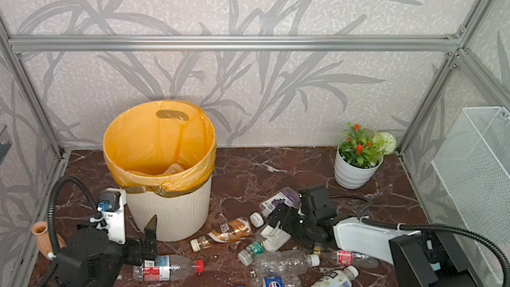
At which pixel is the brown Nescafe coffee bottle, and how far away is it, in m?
(238, 231), 0.964 m
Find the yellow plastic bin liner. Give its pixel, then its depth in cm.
(168, 147), 103.0 cm
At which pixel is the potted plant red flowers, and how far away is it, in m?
(360, 151), 1.013 m
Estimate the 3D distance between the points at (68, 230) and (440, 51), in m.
1.150
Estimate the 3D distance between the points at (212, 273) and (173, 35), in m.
0.636
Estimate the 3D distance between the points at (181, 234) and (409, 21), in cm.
81.9
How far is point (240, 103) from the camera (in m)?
1.141
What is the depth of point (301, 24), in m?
0.949
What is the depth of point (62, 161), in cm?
123.3
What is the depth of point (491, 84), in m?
0.861
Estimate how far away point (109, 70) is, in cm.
104.5
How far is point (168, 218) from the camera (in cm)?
90.2
